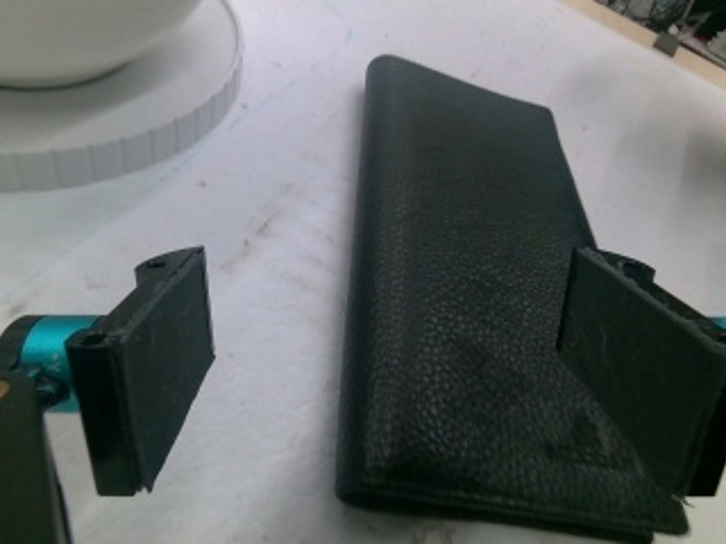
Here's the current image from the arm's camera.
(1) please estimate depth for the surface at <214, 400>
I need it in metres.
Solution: 0.130 m
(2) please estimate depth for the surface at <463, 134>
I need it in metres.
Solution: 0.204 m
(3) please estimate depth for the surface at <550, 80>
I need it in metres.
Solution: 0.303 m
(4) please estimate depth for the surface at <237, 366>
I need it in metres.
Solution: 0.137 m
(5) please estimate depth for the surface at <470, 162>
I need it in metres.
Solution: 0.194 m
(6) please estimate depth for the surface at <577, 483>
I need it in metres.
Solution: 0.127 m
